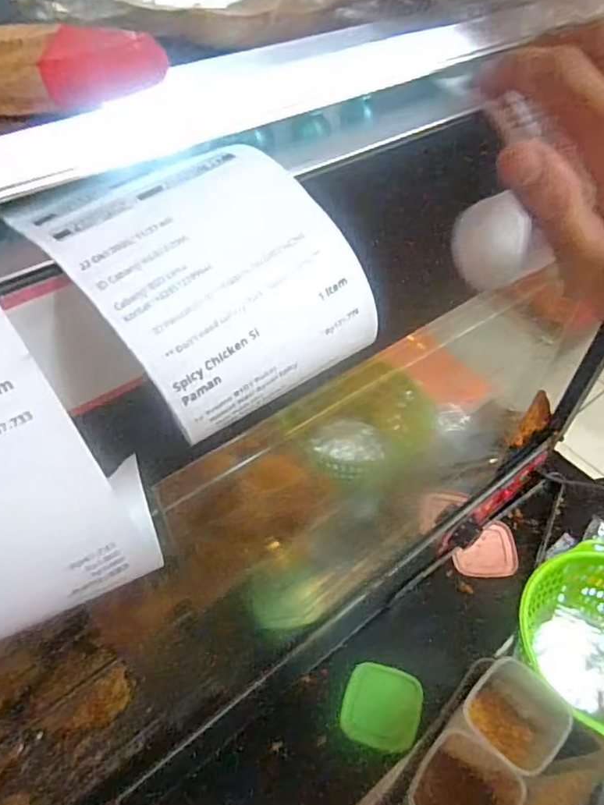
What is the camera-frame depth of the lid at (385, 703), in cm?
69.4
